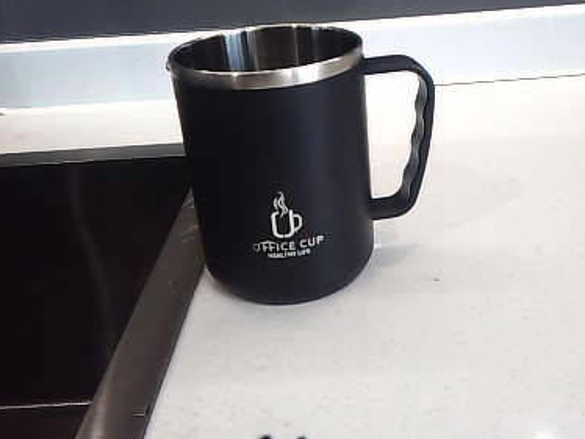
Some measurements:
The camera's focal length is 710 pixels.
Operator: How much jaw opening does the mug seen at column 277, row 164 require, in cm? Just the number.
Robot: 11.4
